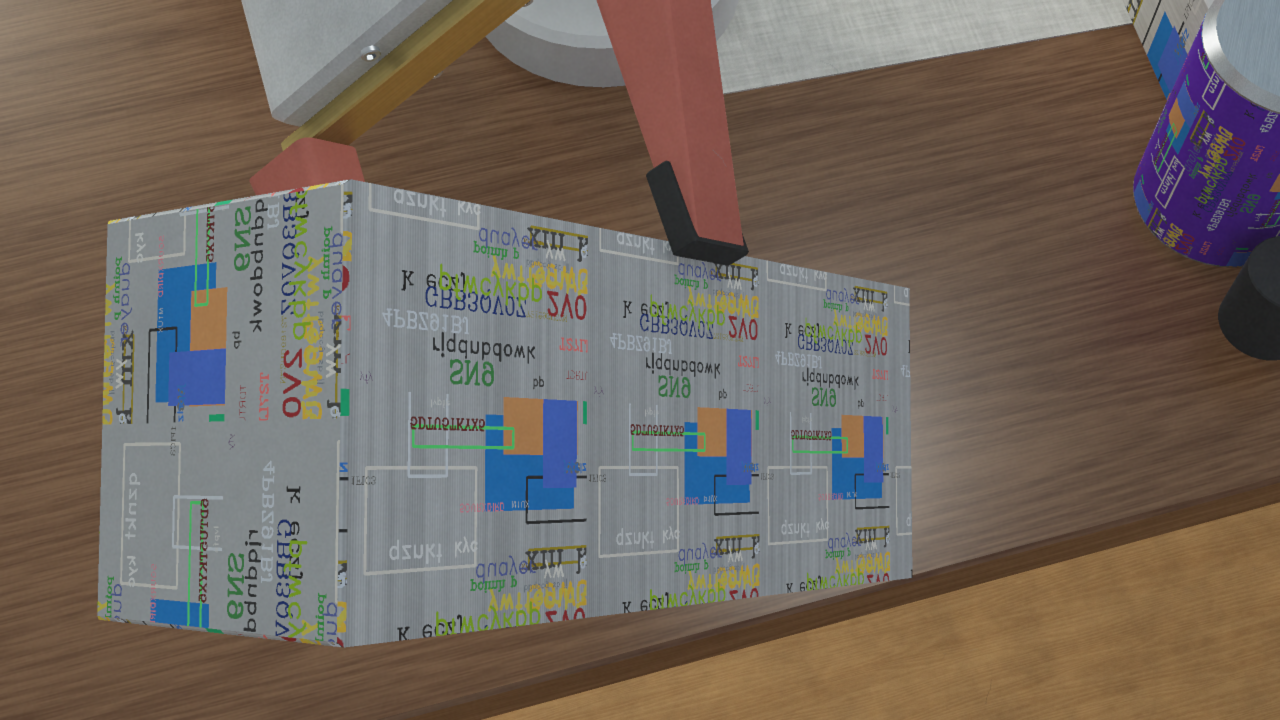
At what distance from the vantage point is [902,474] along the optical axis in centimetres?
38.8

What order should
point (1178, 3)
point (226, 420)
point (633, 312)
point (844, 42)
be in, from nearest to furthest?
point (226, 420), point (633, 312), point (1178, 3), point (844, 42)

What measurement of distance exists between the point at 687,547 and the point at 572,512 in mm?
38

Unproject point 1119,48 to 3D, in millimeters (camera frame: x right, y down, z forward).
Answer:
(232, -151, 730)

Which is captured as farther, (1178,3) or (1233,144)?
(1178,3)

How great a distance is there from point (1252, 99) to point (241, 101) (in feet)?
1.475

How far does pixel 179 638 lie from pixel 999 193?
0.402 meters

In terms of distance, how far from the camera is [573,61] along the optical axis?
703 millimetres

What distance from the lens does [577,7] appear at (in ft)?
2.298

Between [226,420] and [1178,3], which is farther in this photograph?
[1178,3]

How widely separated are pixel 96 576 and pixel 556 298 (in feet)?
1.267

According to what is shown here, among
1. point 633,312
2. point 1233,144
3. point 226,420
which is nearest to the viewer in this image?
point 226,420

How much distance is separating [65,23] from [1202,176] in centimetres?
54.0

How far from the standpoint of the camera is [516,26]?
700 millimetres

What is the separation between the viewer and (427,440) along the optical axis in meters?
0.257

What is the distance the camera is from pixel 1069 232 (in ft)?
2.220

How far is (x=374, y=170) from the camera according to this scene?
0.699 metres

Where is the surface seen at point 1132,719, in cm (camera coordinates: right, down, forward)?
(43.0, 31.4, 131.7)

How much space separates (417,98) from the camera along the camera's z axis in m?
0.721

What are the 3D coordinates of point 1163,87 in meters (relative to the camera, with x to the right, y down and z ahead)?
(0.248, -0.129, 0.713)

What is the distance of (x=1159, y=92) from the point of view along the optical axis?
71.6 cm

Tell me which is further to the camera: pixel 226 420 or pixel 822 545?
pixel 822 545

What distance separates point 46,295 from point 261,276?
45.6 cm
